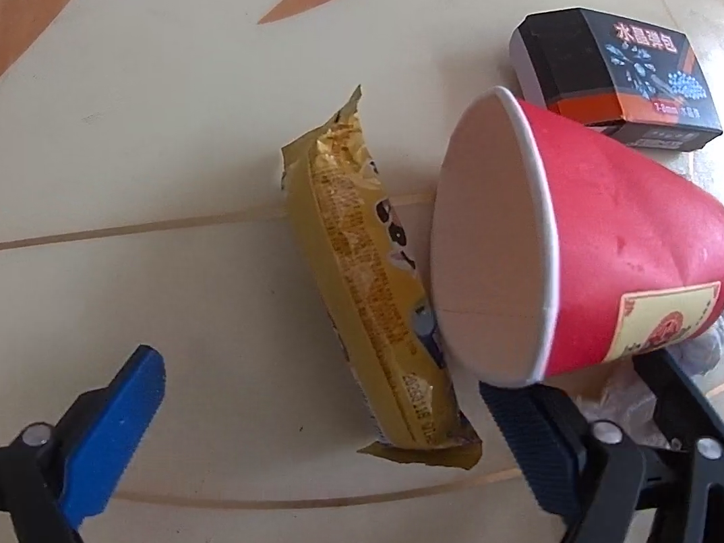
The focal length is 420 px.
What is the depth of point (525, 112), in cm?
8.0
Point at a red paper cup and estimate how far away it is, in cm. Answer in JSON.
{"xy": [588, 242], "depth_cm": 6.7}
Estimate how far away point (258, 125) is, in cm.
14.2
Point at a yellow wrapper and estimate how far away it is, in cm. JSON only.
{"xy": [372, 289], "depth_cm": 10.4}
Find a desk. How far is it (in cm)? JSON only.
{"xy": [163, 87], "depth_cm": 14.7}
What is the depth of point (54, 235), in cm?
13.8
